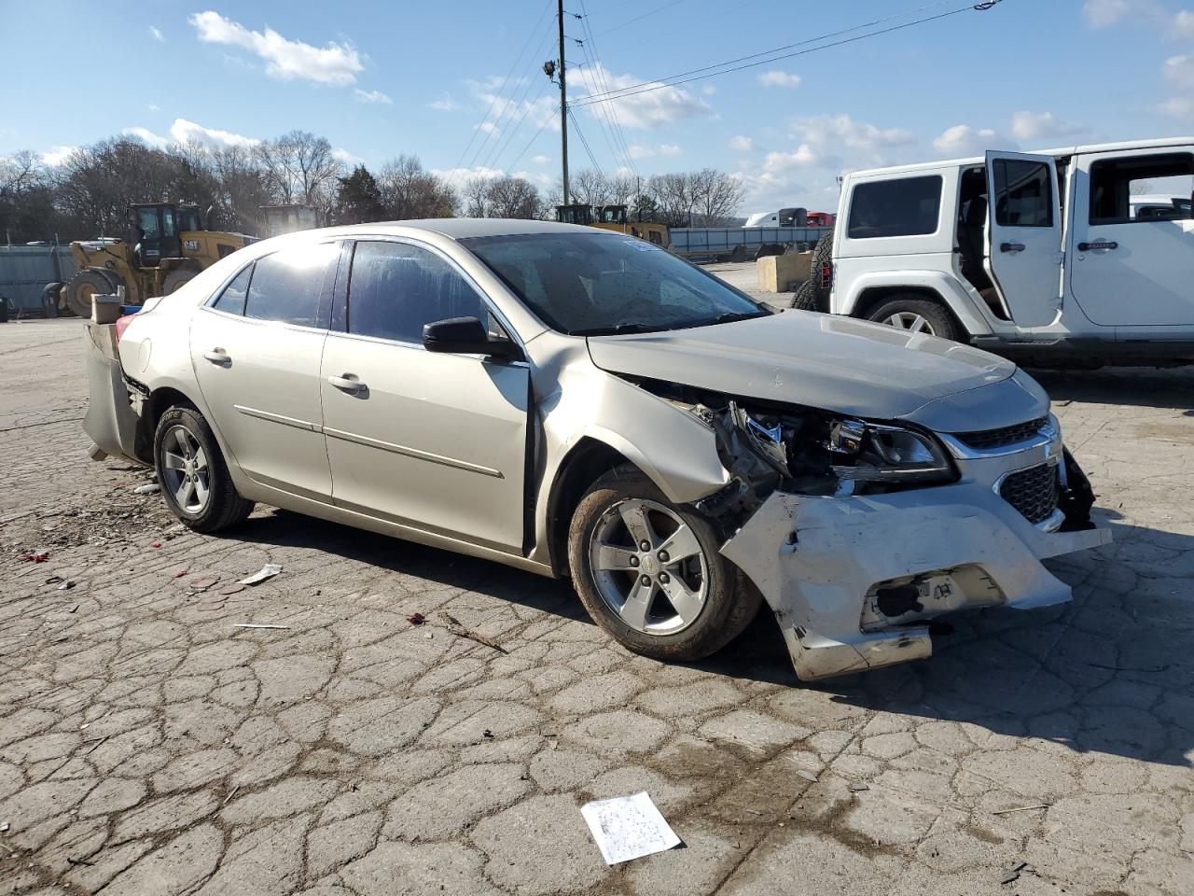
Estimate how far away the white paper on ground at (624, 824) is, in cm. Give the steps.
Opposite edges: (580, 810), (681, 842)
Physical span ≈ 28.9 cm
Span in pixels = √((681 − 580)² + (842 − 810)²) = 106 px
Focal length ≈ 920 px
Distance from the camera = focal length × physical span / span in pixels = 920 × 28.9 / 106 = 250.8 cm
